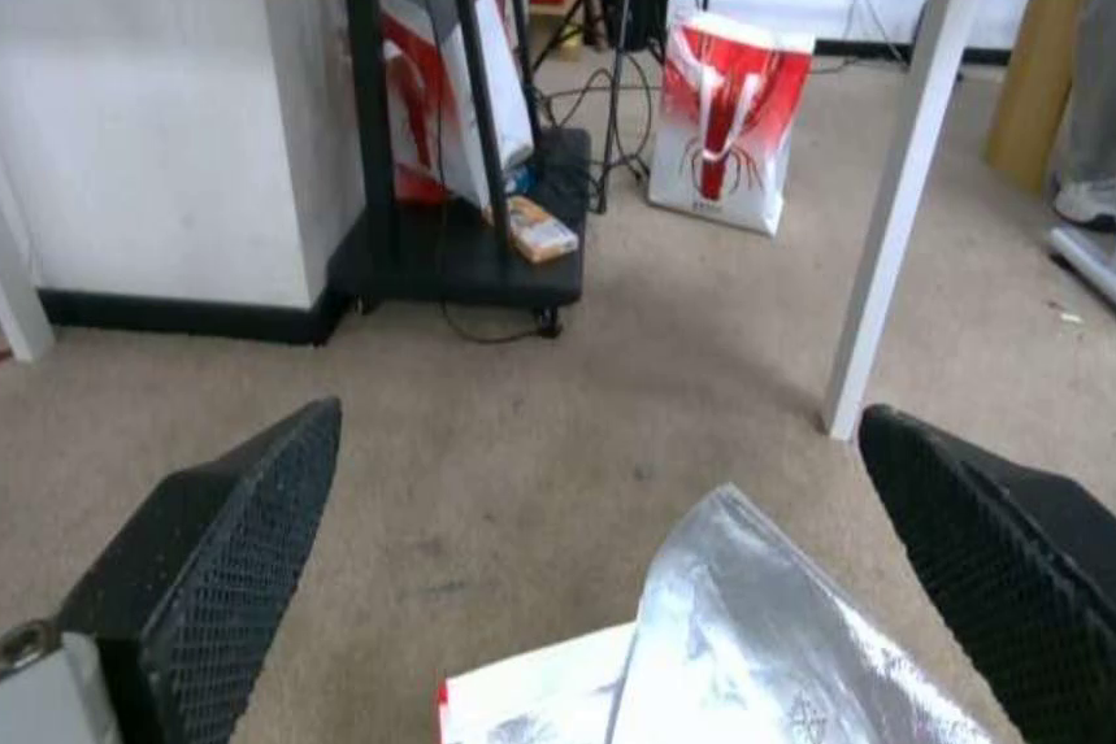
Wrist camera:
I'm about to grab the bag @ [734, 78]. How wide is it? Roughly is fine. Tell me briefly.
The physical width of the bag @ [734, 78] comes out to 0.26 metres.
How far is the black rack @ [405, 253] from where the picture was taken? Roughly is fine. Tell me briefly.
The camera sees the black rack @ [405, 253] at a depth of 1.07 metres.
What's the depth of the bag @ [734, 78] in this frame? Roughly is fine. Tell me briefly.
The z-distance from the camera to the bag @ [734, 78] is 1.27 metres.
